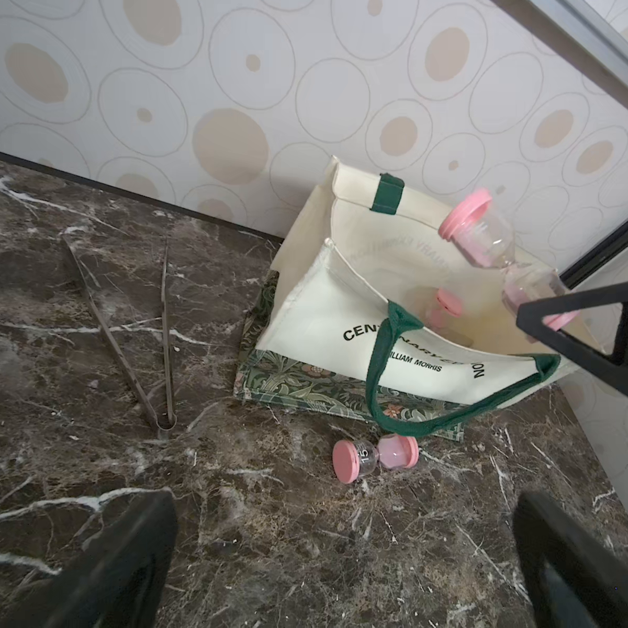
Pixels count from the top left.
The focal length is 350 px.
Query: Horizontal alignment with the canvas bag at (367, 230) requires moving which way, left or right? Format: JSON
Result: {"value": "right"}
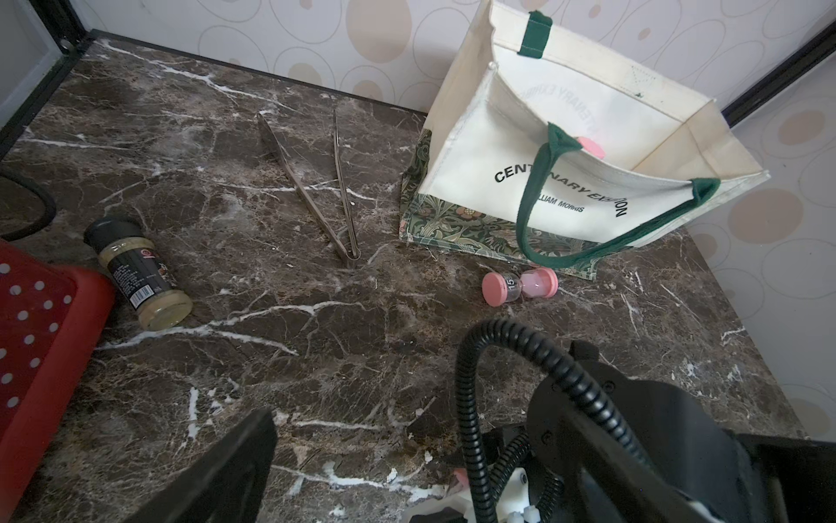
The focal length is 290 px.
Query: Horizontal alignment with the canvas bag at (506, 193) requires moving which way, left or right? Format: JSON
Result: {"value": "right"}
